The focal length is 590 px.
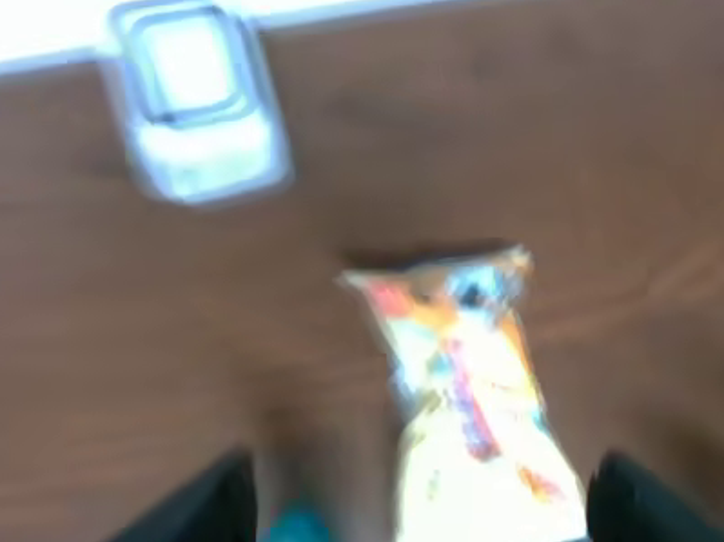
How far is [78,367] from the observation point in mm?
414

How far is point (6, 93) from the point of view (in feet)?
1.602

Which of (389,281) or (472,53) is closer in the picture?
(389,281)

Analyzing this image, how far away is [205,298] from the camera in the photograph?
43.4 centimetres

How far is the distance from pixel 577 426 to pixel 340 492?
0.569ft

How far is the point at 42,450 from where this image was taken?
395 millimetres

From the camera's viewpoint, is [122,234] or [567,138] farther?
[567,138]

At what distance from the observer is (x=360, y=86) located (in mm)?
506

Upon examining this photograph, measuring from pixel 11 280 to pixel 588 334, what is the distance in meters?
0.418

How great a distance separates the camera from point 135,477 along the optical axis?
39.0 cm

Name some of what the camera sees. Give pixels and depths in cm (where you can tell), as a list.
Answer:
- clear plastic container [195, 93]
- packet [461, 410]: 37.3 cm

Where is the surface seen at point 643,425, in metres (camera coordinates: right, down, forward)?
(0.206, 0.113, 0.411)

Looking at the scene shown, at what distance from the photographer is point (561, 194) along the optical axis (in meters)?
0.477

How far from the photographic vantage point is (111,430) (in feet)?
1.314

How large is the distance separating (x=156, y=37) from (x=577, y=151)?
0.338 meters

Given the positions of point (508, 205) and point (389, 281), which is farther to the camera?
point (508, 205)

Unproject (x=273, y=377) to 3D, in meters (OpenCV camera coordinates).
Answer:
(-0.061, 0.074, 0.416)

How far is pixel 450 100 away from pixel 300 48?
0.453 feet
